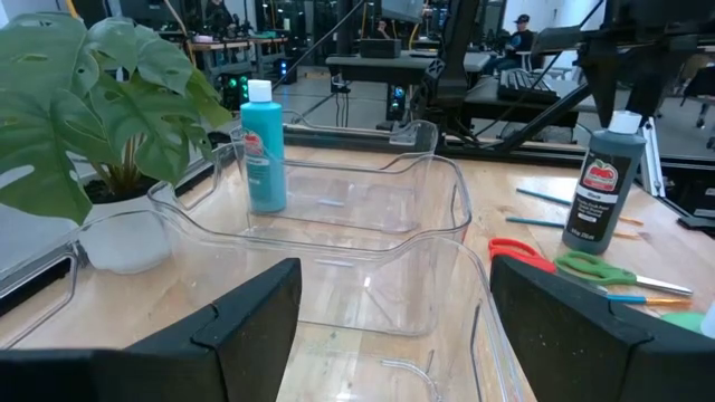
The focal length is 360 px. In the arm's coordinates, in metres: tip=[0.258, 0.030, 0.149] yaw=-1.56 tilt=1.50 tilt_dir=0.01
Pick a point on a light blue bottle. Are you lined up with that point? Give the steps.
Light blue bottle: pixel (261, 113)
Going straight down, the gripper lands: below the image
Offset right in the image ≈ -0.124 m
Offset up in the image ≈ 0.336 m
Image right, in the arm's axes = (cos(yaw), sin(yaw)) = (cos(-1.56), sin(-1.56)) = (0.011, -1.000)
Image up, in the arm's axes = (-sin(yaw), cos(yaw)) = (1.000, 0.011)
Move = offset right × image right + offset up × image up = -0.124 × (0.011, -1.000) + 0.336 × (1.000, 0.011) = (0.335, 0.128) m
Goal = tip + move = (0.258, 0.030) + (0.335, 0.128) = (0.593, 0.158) m
Distance to move = √(0.335² + 0.128²) = 0.359 m
Lined up (within 0.02 m)? 0.359 ≥ 0.02, so no
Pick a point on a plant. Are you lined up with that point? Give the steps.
Plant: pixel (123, 122)
Going straight down, the gripper lands: below the image
Offset right in the image ≈ -0.178 m
Offset up in the image ≈ 0.164 m
Image right, in the arm's axes = (cos(yaw), sin(yaw)) = (cos(-1.56), sin(-1.56)) = (0.011, -1.000)
Image up, in the arm's axes = (-sin(yaw), cos(yaw)) = (1.000, 0.011)
Move = offset right × image right + offset up × image up = -0.178 × (0.011, -1.000) + 0.164 × (1.000, 0.011) = (0.162, 0.180) m
Goal = tip + move = (0.258, 0.030) + (0.162, 0.180) = (0.420, 0.210) m
Distance to move = √(0.162² + 0.180²) = 0.242 m
Lined up (within 0.02 m)? 0.242 ≥ 0.02, so no
